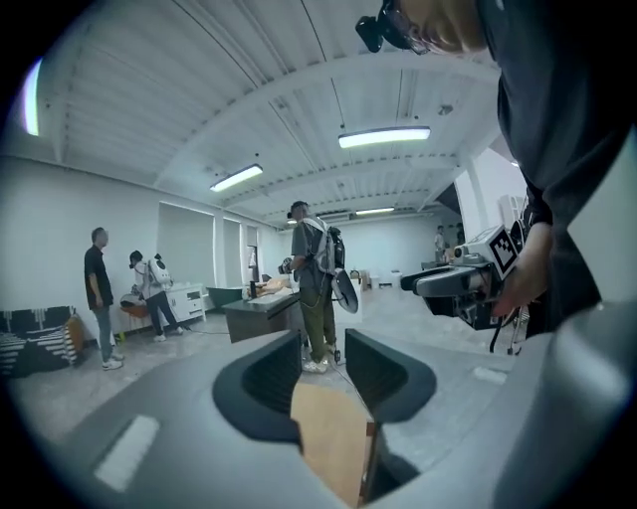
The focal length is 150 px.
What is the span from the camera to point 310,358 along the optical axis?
143.9 cm

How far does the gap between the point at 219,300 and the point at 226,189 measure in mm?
2581

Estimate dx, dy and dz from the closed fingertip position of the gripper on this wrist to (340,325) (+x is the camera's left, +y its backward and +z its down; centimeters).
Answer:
(-34.9, -227.5, 109.3)

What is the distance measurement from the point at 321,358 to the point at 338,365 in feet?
0.787

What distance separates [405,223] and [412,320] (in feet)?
12.695

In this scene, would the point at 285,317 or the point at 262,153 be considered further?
the point at 262,153

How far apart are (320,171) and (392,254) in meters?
3.783

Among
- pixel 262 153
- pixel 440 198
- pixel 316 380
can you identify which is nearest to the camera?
pixel 316 380

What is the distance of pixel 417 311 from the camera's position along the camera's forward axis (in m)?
2.497

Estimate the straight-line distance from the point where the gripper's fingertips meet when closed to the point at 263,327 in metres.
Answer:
1.148

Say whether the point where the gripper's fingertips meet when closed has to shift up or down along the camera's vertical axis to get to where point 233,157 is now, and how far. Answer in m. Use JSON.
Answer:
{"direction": "up", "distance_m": 1.696}

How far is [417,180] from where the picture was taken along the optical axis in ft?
9.919

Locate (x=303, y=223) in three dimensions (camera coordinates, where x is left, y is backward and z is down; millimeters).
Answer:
(147, -1297, -308)

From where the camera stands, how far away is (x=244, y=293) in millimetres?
1376

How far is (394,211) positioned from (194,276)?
625.2 cm

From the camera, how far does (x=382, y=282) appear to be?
509.3 cm

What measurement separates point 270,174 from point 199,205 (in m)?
2.077

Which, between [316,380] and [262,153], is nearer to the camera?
[316,380]

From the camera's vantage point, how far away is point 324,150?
84.39 inches

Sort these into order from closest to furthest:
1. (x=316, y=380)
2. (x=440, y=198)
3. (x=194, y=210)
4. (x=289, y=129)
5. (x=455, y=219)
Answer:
(x=316, y=380)
(x=289, y=129)
(x=194, y=210)
(x=440, y=198)
(x=455, y=219)

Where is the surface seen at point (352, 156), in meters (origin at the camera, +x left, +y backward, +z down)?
(-0.586, -2.320, -1.802)

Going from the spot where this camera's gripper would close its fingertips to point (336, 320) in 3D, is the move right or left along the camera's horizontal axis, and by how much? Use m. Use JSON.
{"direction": "right", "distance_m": 0.297}

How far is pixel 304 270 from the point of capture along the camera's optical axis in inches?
52.39

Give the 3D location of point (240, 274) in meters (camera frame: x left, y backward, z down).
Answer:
(2.526, -4.421, 0.542)

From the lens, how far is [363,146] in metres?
2.049

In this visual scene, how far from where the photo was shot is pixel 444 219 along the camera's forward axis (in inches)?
176.31

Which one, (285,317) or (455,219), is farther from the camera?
(455,219)
